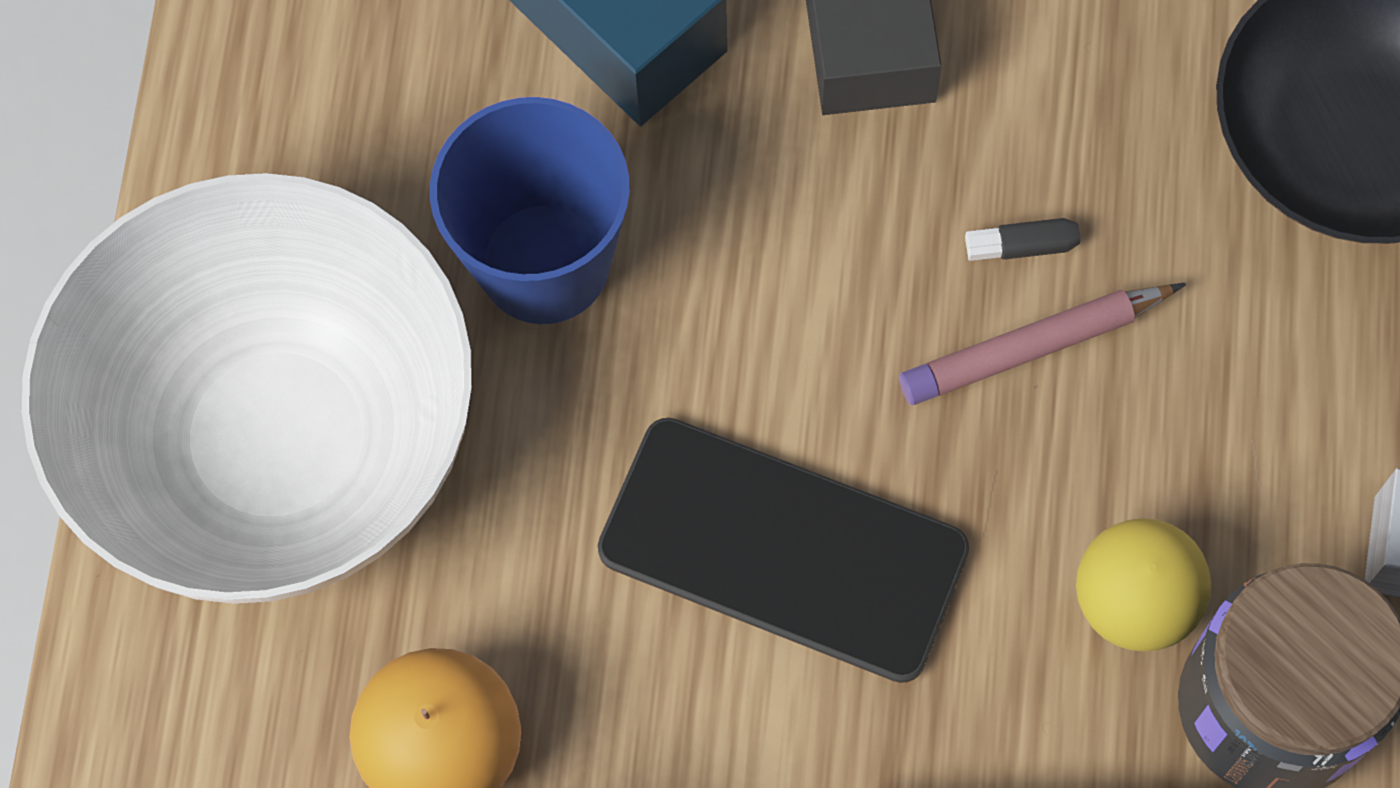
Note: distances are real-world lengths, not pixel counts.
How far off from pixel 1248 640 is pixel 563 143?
367 mm

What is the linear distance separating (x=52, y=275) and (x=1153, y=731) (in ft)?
3.596

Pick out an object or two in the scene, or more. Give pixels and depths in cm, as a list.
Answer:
- bowl [247, 388]: 120.8 cm
- marker [1030, 342]: 119.6 cm

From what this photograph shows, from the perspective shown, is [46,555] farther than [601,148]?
Yes

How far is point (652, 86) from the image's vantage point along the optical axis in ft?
4.009

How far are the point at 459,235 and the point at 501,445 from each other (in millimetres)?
97

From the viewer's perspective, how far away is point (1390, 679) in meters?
1.062

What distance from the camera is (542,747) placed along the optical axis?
1.156 metres

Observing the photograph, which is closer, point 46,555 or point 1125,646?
point 1125,646

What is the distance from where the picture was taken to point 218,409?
3.953ft

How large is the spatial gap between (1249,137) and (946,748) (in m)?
0.315

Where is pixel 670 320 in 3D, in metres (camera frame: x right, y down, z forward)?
(-0.013, -0.033, 1.219)

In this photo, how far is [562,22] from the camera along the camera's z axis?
4.028 feet

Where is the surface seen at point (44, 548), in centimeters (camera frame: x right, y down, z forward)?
(-46.8, 11.0, 191.8)

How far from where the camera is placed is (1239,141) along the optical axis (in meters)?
1.221

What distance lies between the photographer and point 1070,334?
3.931 ft

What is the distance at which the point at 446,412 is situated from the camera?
45.89 inches

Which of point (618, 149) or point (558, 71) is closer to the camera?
point (618, 149)
